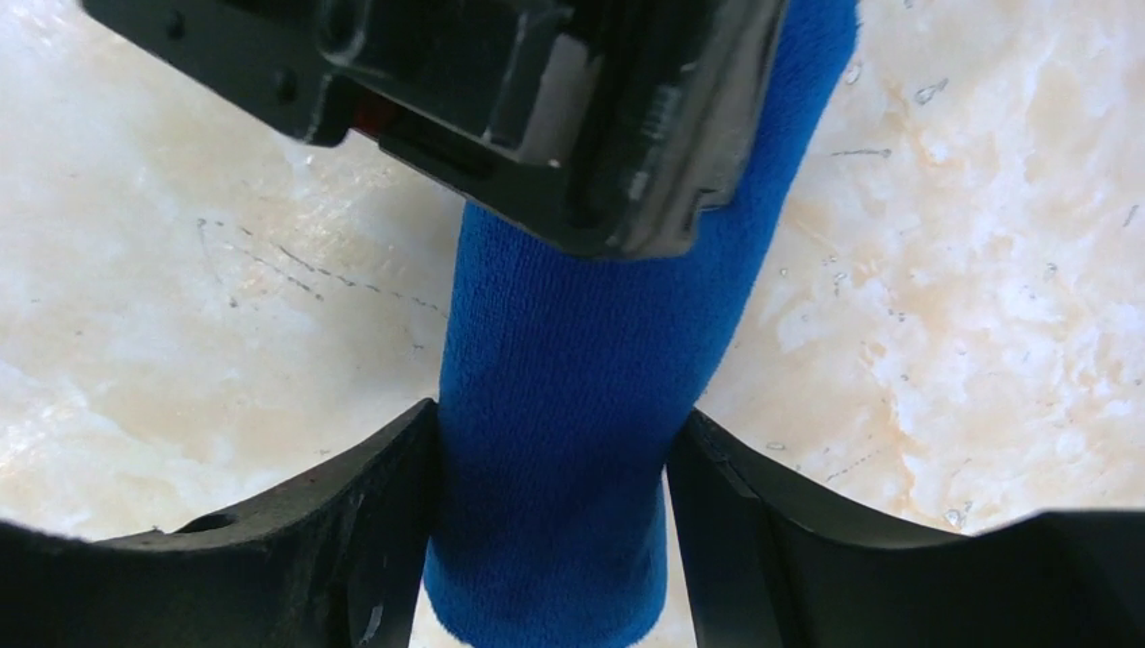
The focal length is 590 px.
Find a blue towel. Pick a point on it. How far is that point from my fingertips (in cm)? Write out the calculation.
Where the fingertips would meet: at (557, 408), depth ≈ 14.9 cm
Blue towel: at (586, 343), depth ≈ 10.8 cm
Ahead = object depth - fingertip depth = 10.8 - 14.9 = -4.1 cm
Right of the fingertips ≈ 0.6 cm
Down from the fingertips ≈ -1.8 cm
Distance = √(ahead² + right² + down²) = √((-4.1)² + 0.6² + (-1.8)²) = 4.5 cm
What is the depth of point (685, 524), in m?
0.12
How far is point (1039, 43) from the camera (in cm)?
16.6
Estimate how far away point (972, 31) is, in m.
0.16
